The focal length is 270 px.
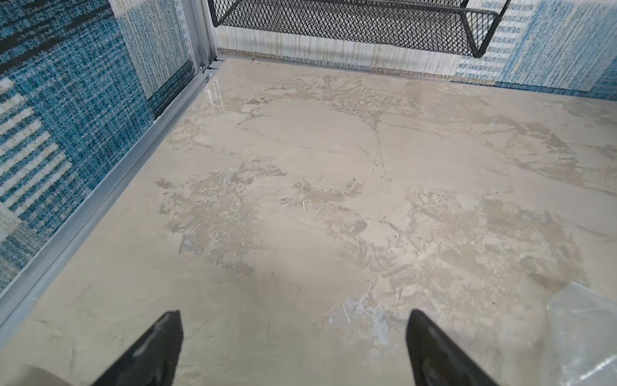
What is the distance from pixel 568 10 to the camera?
0.36 m

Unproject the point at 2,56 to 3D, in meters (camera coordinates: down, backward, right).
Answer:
(-0.108, -0.205, -0.260)

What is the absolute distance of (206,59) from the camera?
17.65 inches

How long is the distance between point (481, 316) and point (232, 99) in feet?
1.14

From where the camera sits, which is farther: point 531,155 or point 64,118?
point 531,155

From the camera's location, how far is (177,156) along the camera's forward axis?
29.6cm

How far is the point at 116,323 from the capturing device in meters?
0.20

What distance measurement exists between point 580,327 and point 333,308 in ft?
0.58

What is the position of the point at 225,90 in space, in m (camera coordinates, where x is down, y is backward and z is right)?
(-0.142, -0.379, -0.124)

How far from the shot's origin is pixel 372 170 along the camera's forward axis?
0.973 feet

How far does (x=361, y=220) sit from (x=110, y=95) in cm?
33.5

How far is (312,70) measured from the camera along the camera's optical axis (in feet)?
1.38

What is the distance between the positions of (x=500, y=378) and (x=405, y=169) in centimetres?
17.5

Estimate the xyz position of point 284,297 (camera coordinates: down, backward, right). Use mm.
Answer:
(74, -214, -19)

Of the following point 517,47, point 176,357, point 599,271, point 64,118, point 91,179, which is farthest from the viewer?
point 517,47

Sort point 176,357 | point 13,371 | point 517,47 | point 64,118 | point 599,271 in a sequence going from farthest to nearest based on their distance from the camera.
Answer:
1. point 517,47
2. point 64,118
3. point 599,271
4. point 13,371
5. point 176,357

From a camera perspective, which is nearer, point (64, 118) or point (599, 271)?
point (599, 271)

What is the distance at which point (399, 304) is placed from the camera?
216 millimetres

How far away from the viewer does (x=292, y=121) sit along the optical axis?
1.120ft

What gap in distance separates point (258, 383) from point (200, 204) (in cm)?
14.9

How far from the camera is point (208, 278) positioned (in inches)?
8.59

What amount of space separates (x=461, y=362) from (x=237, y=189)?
9.07 inches

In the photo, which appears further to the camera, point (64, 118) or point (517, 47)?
point (517, 47)
